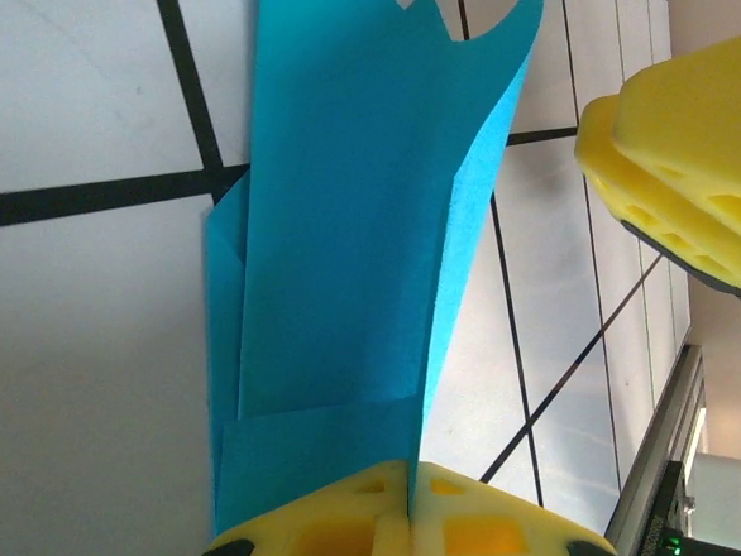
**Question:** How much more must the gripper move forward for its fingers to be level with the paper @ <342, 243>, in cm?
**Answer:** The paper @ <342, 243>: 2.3 cm.

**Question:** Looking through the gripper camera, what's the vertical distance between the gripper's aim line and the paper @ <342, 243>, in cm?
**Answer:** 4.0 cm up relative to the gripper axis.

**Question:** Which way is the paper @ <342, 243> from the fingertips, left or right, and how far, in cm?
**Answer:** 1.2 cm left, more or less.

